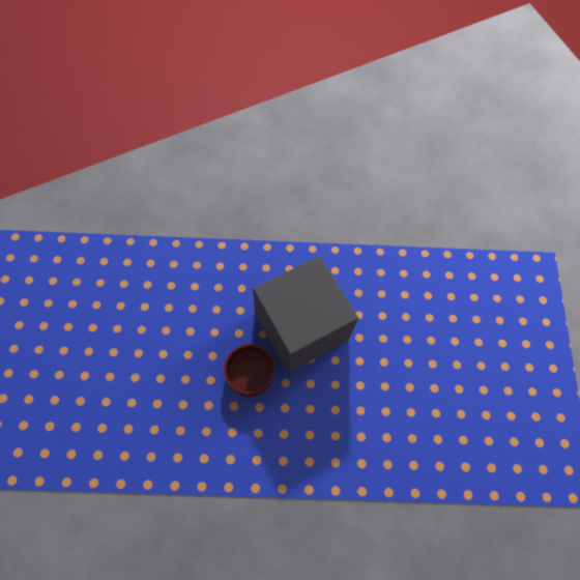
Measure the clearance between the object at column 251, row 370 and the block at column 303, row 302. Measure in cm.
0.7 cm
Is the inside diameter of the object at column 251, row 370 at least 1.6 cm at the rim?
yes
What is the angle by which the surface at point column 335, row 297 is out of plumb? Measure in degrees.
90°
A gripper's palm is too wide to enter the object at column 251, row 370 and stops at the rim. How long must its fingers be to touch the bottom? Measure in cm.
1.3 cm
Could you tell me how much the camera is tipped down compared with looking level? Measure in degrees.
68°
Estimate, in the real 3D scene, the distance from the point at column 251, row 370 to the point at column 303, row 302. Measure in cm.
7.5 cm
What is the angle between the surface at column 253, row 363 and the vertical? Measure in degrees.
90°
